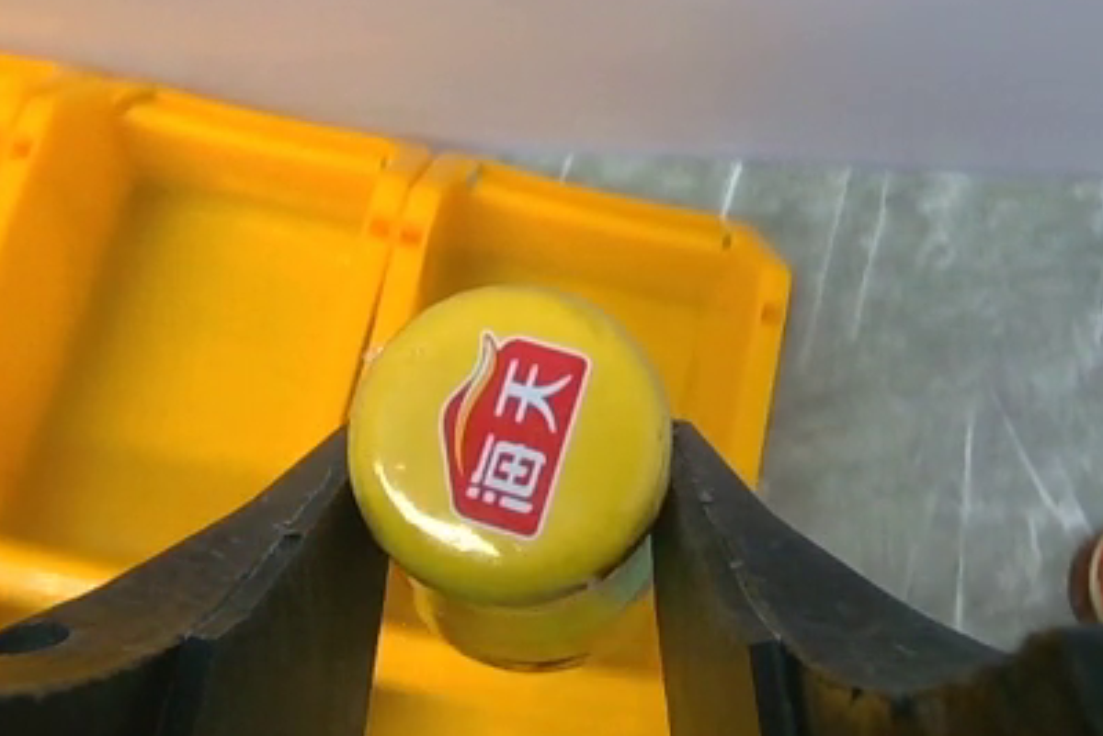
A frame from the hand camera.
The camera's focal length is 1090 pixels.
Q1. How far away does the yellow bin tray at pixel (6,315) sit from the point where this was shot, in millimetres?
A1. It's about 330 millimetres away.

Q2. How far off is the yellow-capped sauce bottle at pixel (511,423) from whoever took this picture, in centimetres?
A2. 11.2 centimetres from the camera.

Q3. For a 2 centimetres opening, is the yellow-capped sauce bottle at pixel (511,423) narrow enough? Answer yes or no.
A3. no

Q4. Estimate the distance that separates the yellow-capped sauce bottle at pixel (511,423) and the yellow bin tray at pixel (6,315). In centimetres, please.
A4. Straight line: 27.3 centimetres.

